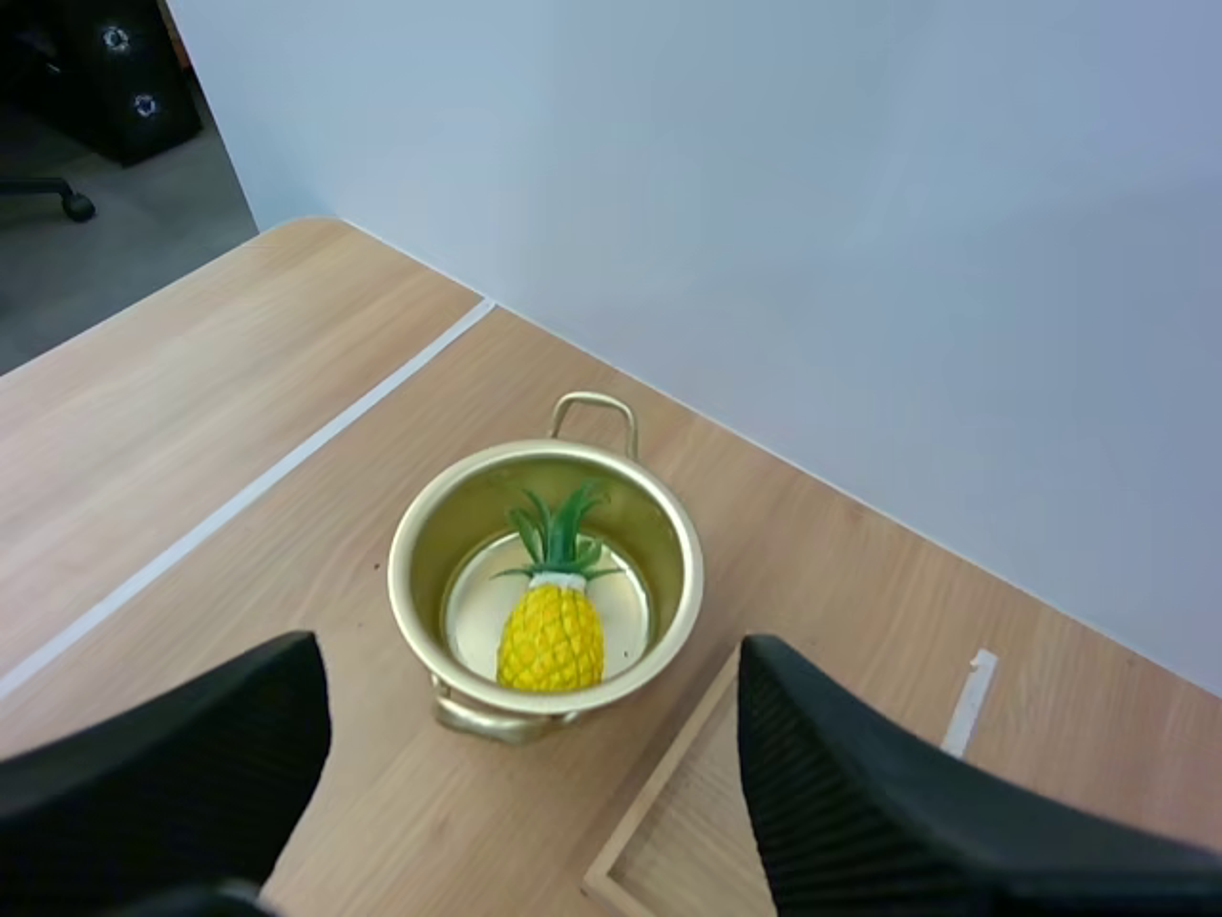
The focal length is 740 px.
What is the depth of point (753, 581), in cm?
47.4
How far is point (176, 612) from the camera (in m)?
0.432
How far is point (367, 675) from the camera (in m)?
0.417
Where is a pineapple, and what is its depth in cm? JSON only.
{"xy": [548, 650], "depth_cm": 37.3}
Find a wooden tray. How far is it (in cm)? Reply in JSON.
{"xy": [680, 854], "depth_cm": 36.4}
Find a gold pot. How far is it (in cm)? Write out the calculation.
Pixel: (451, 543)
Edges: (409, 645), (677, 502)
Apparent size = √((677 - 409)² + (645 - 502)²) = 304 px
Actual size ≈ 16.3 cm
Depth = focal length · actual size / apparent size = 740 · 16.3 / 304 = 39.7 cm
